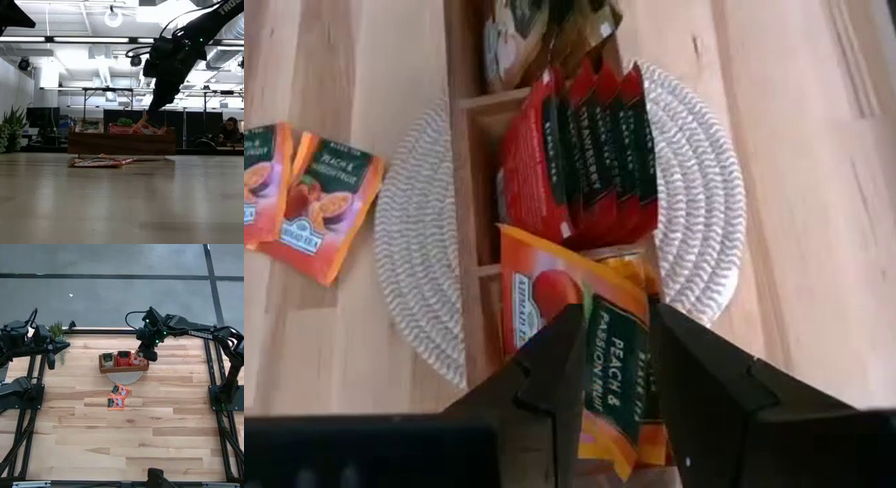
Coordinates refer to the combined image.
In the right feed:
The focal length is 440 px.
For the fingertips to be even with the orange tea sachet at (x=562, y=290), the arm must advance 4.0 centimetres.
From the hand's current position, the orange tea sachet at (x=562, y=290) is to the left.
